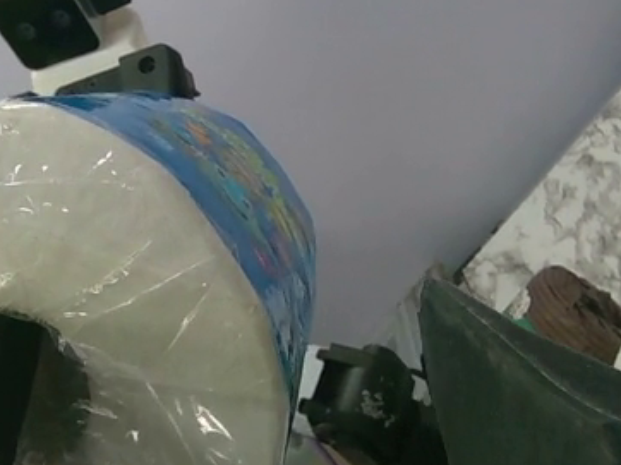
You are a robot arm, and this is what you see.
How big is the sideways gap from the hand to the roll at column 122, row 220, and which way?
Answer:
It comes to 17 mm left.
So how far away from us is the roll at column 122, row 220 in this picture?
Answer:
I'd estimate 120 mm.
